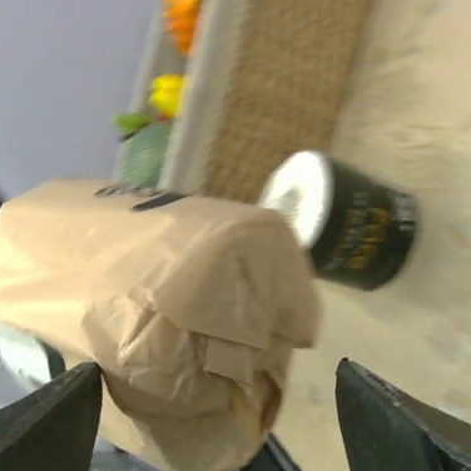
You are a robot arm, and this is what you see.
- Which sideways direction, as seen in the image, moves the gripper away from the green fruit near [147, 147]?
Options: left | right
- right
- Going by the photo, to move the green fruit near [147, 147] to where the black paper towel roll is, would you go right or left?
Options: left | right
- right
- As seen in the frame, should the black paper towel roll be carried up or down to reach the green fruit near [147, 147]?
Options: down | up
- up
